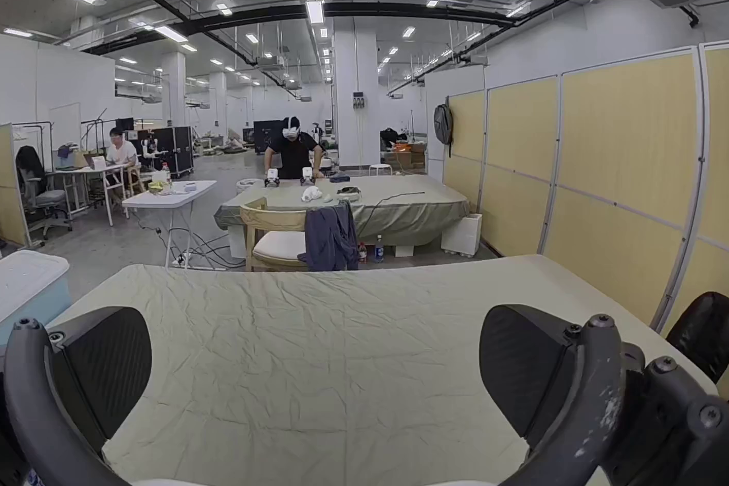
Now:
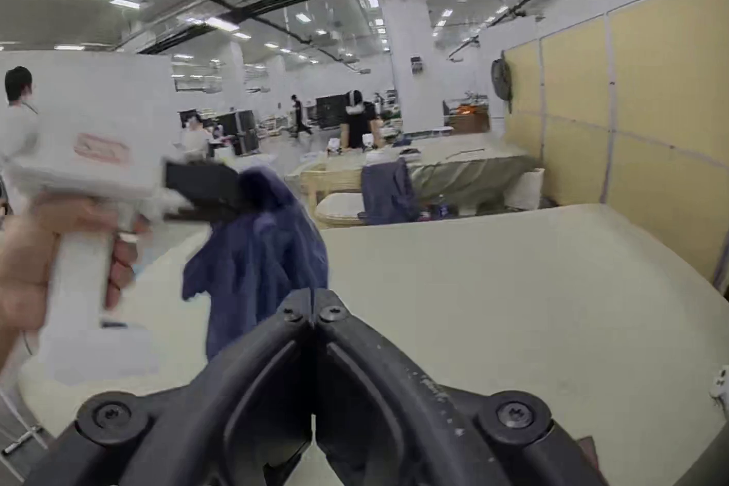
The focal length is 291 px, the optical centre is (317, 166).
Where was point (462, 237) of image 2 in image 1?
[408, 288]
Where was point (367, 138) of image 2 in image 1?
[306, 171]
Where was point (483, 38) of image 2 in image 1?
[426, 79]
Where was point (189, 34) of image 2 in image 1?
[138, 38]
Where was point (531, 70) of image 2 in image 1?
[475, 118]
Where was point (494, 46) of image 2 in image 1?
[438, 90]
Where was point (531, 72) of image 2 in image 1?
[474, 120]
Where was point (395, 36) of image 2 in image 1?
[340, 68]
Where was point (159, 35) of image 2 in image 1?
[108, 35]
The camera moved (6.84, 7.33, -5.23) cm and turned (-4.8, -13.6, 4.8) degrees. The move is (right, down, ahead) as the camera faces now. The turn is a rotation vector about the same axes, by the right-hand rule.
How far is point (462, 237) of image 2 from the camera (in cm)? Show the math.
In image 1: (408, 288)
Lens distortion: too large to triangulate
Estimated depth ≈ 96.7 cm
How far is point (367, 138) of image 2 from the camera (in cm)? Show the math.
In image 1: (306, 171)
Lens distortion: small
Corrected for the turn = (306, 171) rotated by (4.8, 13.6, -4.8) degrees = (375, 144)
Parallax in x = 375 − 367 = 8 px, too small to triangulate
Estimated depth ≈ 305.2 cm
